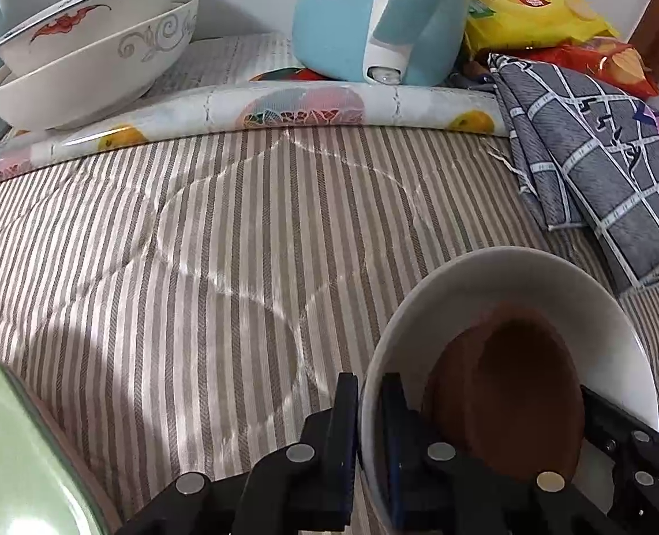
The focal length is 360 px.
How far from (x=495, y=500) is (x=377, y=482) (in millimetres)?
33

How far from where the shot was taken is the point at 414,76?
0.783 feet

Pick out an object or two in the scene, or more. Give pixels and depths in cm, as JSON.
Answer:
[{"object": "white bowl", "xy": [534, 291], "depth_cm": 12.5}, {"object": "folded grey checked cloth", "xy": [603, 164], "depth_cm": 16.0}, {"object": "fruit-print mat", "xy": [315, 106], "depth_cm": 21.1}, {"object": "small brown dish", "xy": [516, 389], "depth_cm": 11.6}]

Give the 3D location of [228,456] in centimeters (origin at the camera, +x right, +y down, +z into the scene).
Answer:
(-4.3, 7.6, 12.6)

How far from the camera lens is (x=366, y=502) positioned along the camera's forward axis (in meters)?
0.121

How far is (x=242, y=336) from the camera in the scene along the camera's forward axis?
6.06 inches

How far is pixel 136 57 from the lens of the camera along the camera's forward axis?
17.9cm

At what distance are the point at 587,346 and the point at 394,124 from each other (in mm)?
184

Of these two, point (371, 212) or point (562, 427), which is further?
point (371, 212)

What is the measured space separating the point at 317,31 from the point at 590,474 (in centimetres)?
32.0

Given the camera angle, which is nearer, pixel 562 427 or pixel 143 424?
pixel 562 427

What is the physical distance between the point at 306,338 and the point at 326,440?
0.246 feet

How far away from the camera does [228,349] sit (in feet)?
0.493

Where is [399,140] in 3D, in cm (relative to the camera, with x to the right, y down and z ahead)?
(4.6, -8.9, 23.2)

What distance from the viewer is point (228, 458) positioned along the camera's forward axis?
126 mm

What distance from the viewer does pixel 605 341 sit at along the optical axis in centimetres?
11.2

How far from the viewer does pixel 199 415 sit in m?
0.134

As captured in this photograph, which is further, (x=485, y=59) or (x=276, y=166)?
(x=485, y=59)
